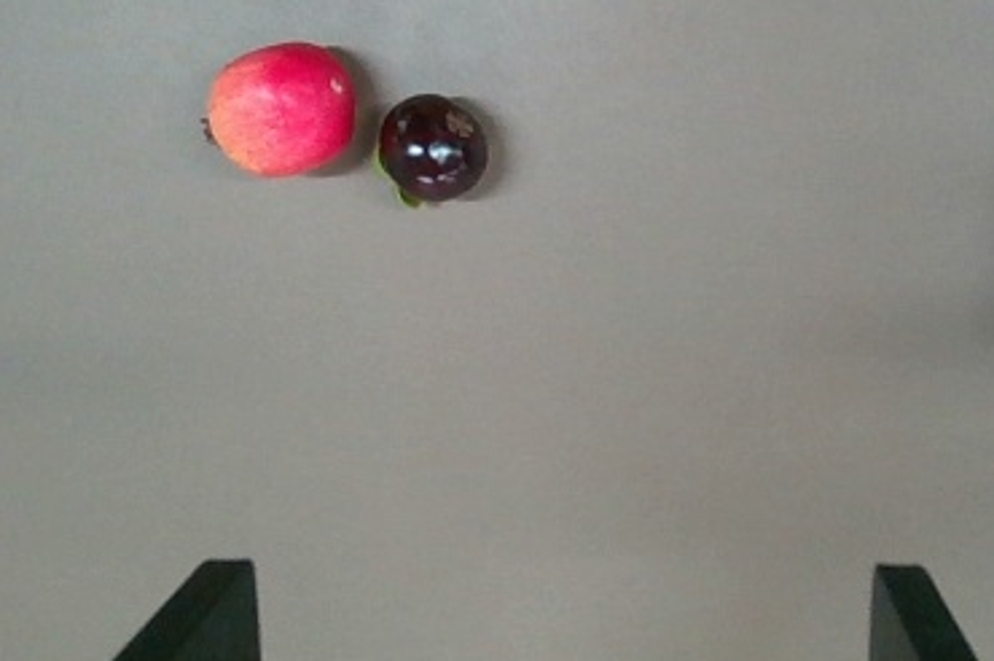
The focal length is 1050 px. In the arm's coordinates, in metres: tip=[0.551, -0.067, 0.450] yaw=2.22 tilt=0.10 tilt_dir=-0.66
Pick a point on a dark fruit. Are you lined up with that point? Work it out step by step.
Dark fruit: pixel (433, 146)
Where the gripper would land: (686, 241)
Gap right in the image ≈ -0.135 m
Gap up in the image ≈ 0.060 m
Image right, in the arm's axes = (cos(yaw), sin(yaw)) = (cos(2.22), sin(2.22)) = (-0.605, 0.797)
Image up, in the arm's axes = (-sin(yaw), cos(yaw)) = (-0.797, -0.605)
Move = gap right × image right + gap up × image up = -0.135 × (-0.605, 0.797) + 0.060 × (-0.797, -0.605) = (0.034, -0.144) m
Goal = tip + move = (0.551, -0.067) + (0.034, -0.144) = (0.585, -0.211) m
Distance to move = √(0.034² + (-0.144)²) = 0.148 m
Lined up (within 0.02 m)? 0.148 ≥ 0.02, so no
